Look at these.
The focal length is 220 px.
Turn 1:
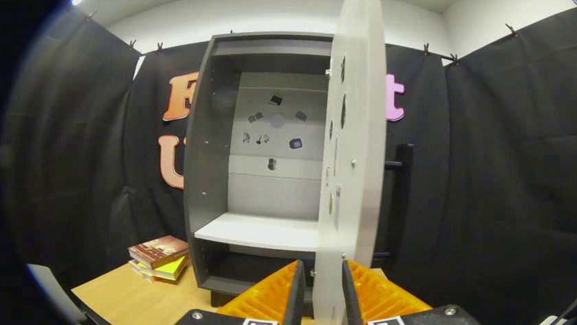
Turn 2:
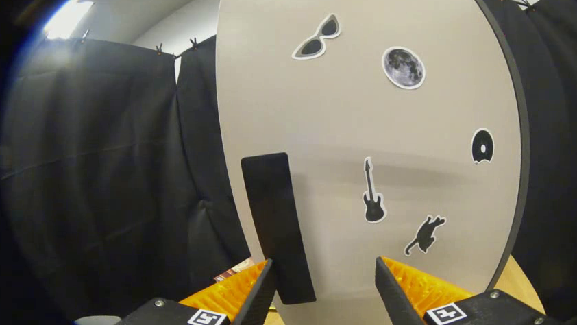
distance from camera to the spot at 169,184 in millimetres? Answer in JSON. {"result_mm": 932}
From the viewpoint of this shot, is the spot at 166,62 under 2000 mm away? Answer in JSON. {"result": true}
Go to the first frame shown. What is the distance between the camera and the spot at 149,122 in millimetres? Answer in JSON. {"result_mm": 997}
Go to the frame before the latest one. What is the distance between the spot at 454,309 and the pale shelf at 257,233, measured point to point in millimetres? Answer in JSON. {"result_mm": 564}
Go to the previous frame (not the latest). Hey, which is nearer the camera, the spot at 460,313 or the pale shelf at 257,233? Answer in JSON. {"result": "spot at 460,313"}
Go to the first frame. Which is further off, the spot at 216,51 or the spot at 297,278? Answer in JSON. {"result": "spot at 216,51"}
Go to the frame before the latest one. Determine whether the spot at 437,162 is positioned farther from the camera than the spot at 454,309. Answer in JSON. {"result": true}
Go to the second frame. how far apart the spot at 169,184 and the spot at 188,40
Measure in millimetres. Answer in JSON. {"result_mm": 891}
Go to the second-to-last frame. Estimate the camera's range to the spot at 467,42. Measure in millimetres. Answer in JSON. {"result_mm": 850}
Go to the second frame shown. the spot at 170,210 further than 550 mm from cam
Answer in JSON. {"result": true}
